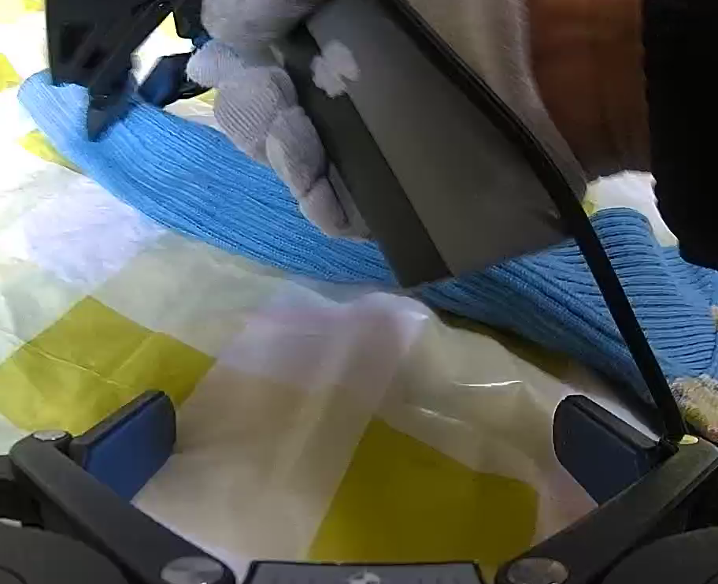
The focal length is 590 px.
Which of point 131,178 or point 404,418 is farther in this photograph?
point 131,178

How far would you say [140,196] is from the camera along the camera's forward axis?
22.3cm

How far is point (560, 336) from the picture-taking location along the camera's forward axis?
0.647 feet

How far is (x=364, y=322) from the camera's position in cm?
19.3

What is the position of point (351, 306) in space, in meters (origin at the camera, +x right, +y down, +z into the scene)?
(-0.003, 0.005, 0.199)

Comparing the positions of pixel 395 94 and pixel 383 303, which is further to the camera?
pixel 383 303

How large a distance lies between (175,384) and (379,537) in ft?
0.237

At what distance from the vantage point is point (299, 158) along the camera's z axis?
13.2 cm

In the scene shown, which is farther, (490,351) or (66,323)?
(490,351)

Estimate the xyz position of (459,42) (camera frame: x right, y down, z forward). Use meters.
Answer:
(0.018, -0.044, 0.098)

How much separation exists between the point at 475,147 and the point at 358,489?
0.087 meters

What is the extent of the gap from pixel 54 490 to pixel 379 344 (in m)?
0.121

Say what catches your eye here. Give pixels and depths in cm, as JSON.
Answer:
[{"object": "small blue ribbed knit sweater", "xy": [549, 291], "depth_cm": 20.2}]

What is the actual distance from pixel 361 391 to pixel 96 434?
8.1 centimetres

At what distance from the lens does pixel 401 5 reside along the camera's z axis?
0.316 feet

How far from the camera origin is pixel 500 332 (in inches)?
7.93

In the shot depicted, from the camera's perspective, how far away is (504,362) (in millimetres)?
189

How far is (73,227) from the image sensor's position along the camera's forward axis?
0.208 m
